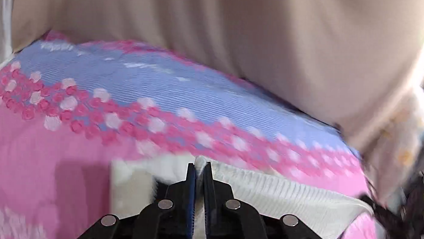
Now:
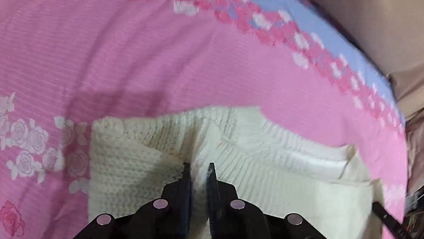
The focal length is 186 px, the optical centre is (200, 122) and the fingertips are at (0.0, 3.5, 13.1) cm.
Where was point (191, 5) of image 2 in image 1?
[150, 142]
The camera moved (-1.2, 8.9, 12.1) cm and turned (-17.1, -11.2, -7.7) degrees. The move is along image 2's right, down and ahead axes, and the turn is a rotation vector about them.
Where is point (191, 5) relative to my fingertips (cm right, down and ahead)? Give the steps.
Match in image 1: (150, 142)
Lens distortion: too large to triangulate
Estimated depth ~ 21.9 cm
Right of the camera ~ -1.2 cm
Down from the camera ~ -16.1 cm
From the fingertips = (right, down, depth) - fingertips = (-1.2, -16.1, 21.9) - (0.0, 3.5, 13.1) = (-1.2, -19.6, 8.8) cm
Is that point where the fingertips would close? no
